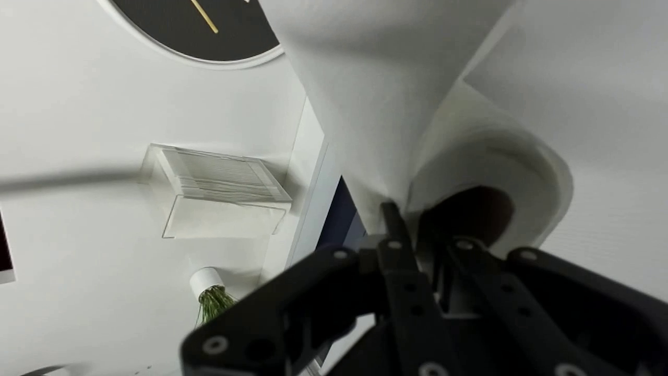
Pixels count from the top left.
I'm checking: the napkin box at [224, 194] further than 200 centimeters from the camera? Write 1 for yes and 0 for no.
0
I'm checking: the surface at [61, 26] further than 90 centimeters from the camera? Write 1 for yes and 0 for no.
0
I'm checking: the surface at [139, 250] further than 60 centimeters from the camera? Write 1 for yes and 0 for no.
1
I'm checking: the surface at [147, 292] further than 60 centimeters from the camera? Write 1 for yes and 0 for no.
1
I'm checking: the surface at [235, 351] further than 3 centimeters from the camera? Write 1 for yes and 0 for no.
1
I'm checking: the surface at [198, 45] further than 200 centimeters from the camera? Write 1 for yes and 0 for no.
0
